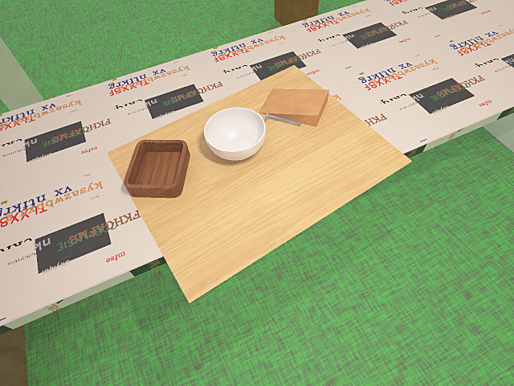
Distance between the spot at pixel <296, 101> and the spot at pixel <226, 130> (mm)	168mm
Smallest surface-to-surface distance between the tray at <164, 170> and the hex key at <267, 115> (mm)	163mm
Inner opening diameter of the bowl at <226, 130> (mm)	114mm
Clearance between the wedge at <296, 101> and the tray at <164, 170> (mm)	180mm
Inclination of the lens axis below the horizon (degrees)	55°
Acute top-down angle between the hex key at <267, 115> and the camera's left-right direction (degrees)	23°
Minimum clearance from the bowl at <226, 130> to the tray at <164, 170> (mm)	40mm
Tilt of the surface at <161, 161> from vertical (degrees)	90°
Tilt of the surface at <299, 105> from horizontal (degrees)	14°
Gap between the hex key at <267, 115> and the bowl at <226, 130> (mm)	31mm
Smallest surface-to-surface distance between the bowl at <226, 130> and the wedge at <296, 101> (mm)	61mm
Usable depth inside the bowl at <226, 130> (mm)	53mm
